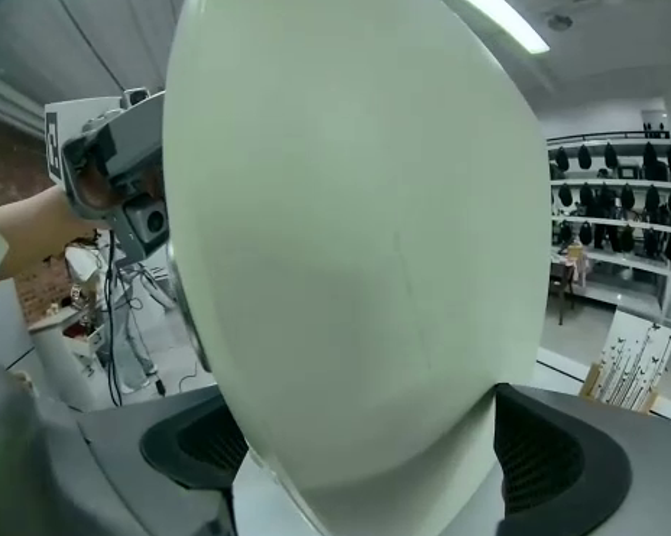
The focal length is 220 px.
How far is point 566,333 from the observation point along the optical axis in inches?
48.95

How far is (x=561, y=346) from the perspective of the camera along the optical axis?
1.136m

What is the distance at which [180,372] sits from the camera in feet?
5.525

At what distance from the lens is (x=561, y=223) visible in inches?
65.78

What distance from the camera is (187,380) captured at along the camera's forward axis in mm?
1563

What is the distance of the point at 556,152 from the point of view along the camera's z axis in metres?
1.552
